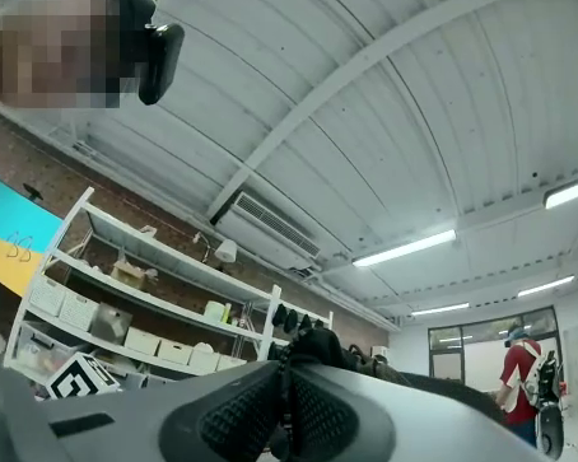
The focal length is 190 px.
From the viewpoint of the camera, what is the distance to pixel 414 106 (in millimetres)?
1238

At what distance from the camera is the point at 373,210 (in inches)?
85.92

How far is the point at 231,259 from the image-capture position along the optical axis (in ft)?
6.249

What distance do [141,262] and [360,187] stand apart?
8.128 ft

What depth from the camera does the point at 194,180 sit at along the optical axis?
2.264m

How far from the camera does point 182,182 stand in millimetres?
2307

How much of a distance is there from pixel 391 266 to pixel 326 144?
7.866 feet

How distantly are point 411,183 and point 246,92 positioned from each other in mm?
1719

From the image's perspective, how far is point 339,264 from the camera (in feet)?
9.774

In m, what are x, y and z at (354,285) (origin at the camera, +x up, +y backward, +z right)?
(-1.148, -3.903, 1.421)

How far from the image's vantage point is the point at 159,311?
167.7cm

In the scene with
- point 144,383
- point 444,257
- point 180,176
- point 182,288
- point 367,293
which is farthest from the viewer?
point 367,293

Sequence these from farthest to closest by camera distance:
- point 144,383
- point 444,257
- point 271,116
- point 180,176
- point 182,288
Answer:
point 444,257 > point 180,176 > point 182,288 > point 271,116 > point 144,383

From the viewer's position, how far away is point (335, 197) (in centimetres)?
215.7

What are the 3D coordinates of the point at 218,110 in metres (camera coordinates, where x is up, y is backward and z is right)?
(1.081, -1.557, -0.605)

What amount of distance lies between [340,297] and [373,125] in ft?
9.374

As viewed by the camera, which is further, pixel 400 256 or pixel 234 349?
pixel 400 256

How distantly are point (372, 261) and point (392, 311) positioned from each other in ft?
10.985

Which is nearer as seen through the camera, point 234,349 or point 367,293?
point 234,349

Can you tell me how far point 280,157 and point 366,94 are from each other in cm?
92.7

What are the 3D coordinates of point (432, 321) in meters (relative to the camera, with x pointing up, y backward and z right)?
(-2.402, -4.334, 4.114)

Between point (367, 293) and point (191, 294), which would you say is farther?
point (367, 293)

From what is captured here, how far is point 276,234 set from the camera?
2.463m
